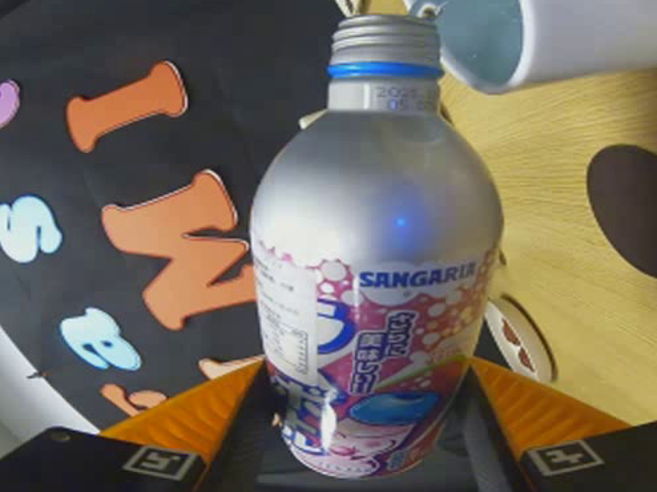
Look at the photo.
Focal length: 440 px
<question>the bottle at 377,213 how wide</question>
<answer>5.8 cm</answer>
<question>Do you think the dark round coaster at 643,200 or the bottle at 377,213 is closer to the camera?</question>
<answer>the bottle</answer>
